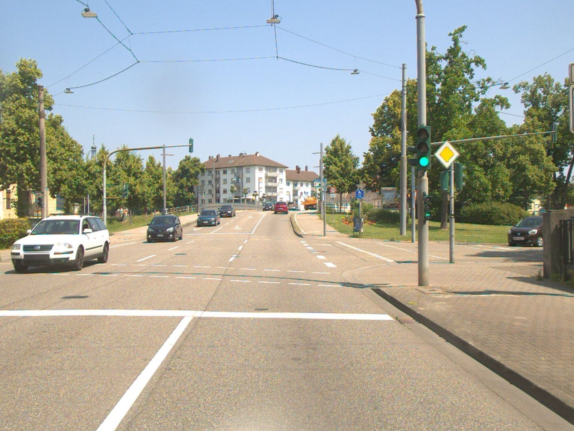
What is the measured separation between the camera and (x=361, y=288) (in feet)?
42.9

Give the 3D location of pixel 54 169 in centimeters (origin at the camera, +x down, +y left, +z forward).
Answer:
(-301, 1617, 4170)

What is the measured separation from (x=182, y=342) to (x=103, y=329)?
1.39 meters

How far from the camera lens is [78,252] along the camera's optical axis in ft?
53.9

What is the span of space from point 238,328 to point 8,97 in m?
37.9

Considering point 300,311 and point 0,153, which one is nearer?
point 300,311

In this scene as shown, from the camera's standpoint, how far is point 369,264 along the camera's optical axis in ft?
64.8

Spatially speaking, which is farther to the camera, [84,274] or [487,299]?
[84,274]

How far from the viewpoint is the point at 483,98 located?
5151 centimetres

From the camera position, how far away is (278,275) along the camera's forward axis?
1541cm

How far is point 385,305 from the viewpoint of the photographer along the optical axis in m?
10.7

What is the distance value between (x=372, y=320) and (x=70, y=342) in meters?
4.25

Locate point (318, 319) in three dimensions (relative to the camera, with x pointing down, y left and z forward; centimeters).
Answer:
(148, -46, 900)

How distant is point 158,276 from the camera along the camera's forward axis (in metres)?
14.6

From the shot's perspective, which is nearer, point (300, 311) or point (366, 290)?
point (300, 311)

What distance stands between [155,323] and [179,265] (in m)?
9.52

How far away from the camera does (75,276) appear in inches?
585

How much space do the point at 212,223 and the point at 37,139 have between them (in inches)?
765

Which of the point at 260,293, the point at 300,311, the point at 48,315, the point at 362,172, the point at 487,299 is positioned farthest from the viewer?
the point at 362,172

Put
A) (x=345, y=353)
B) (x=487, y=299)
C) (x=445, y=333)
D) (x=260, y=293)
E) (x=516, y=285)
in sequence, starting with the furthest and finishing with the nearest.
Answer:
(x=516, y=285)
(x=260, y=293)
(x=487, y=299)
(x=445, y=333)
(x=345, y=353)

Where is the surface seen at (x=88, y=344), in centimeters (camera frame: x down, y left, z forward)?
(140, 226, 684)

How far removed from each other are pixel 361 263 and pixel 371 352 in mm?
12951

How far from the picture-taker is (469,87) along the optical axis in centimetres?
5323
